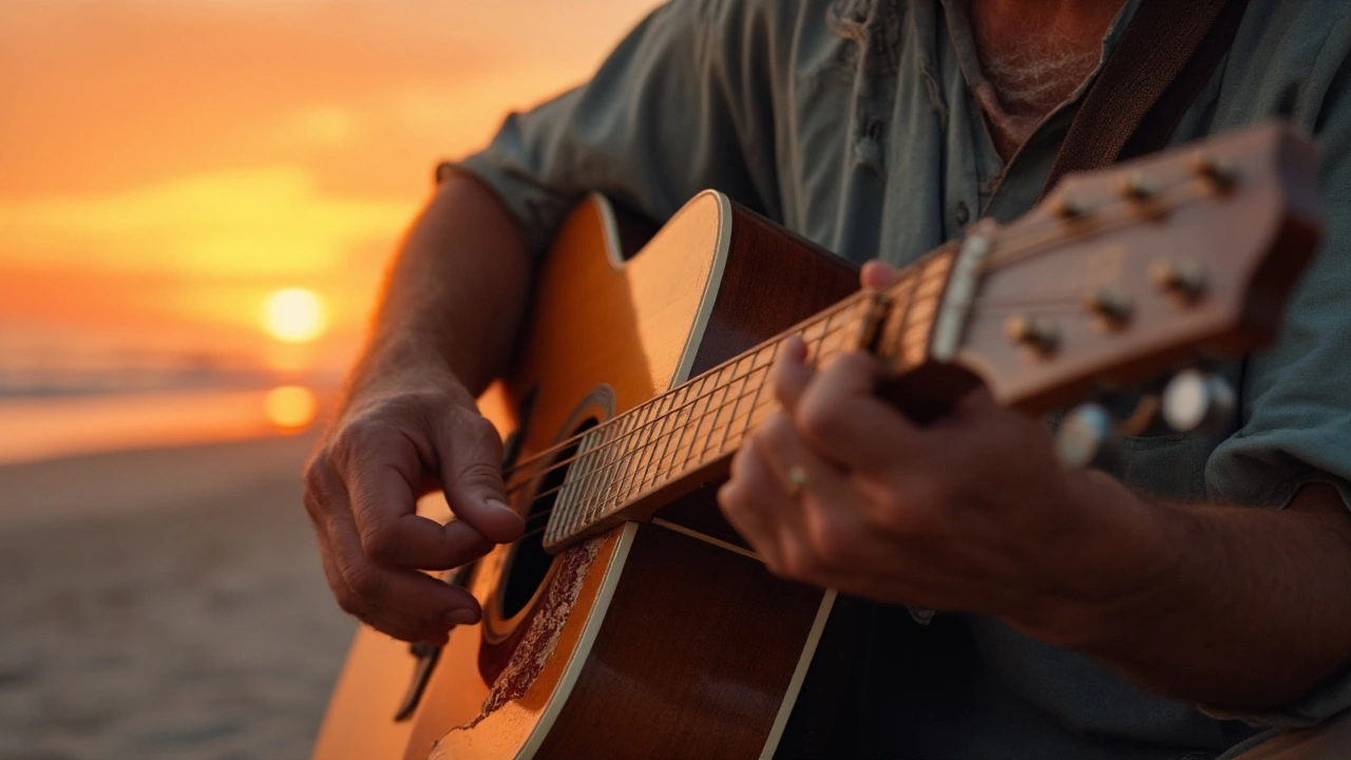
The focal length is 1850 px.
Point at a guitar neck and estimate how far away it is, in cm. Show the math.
Position in the image: (1008, 314)
Endpoints: (554, 509), (1316, 195)
Apparent size = √((1316 − 554)² + (509 − 195)²) = 824 px
Real size ≈ 30.6 cm
Distance = focal length × real size / apparent size = 1850 × 30.6 / 824 = 68.7 cm
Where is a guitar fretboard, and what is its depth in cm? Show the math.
Position in the image: (726, 407)
Endpoints: (545, 532), (947, 267)
Apparent size = √((947 − 545)² + (532 − 267)²) = 481 px
Real size ≈ 23.3 cm
Distance = focal length × real size / apparent size = 1850 × 23.3 / 481 = 89.6 cm
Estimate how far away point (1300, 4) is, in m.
0.961
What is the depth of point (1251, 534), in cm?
84.1
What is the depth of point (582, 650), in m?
0.965
